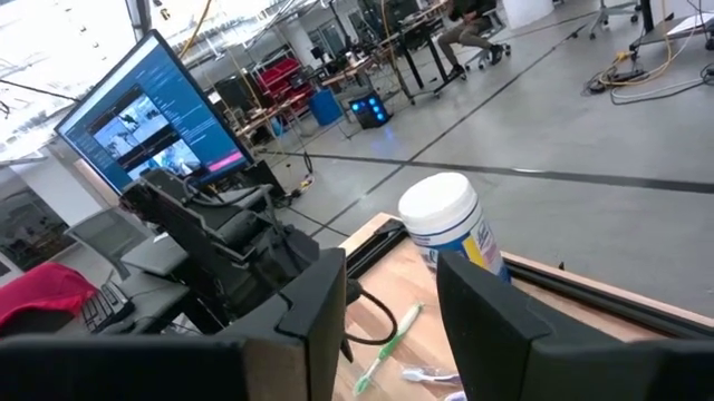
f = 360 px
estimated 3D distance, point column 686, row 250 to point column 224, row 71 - 5.77 m
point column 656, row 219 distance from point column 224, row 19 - 5.58 m
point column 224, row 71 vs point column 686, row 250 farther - point column 224, row 71
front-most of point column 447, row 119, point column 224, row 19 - point column 447, row 119
